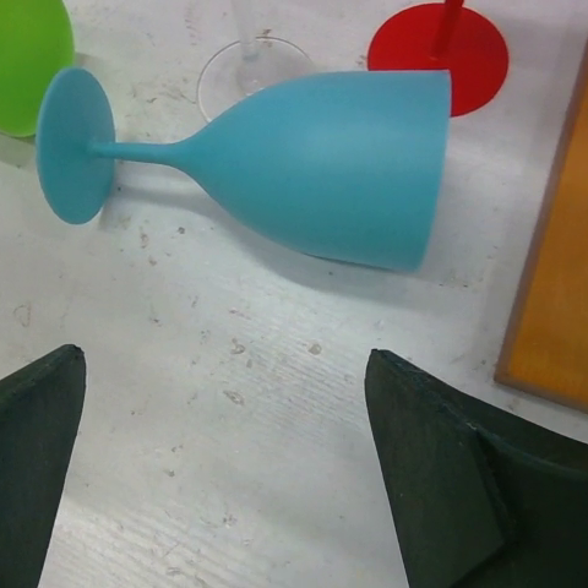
Give me the side offset to the stem at (450, 30), measured from the fingertips. No need to be exact. Answer in a sentence.
Taken left-right from the claw, the stem at (450, 30) is located 113 millimeters right.
In the approach direction, what's the distance between the fingertips and the stem at (450, 30)? No need to be exact. Answer in a sentence.
The fingertips would come level with the stem at (450, 30) after a forward move of 192 millimeters.
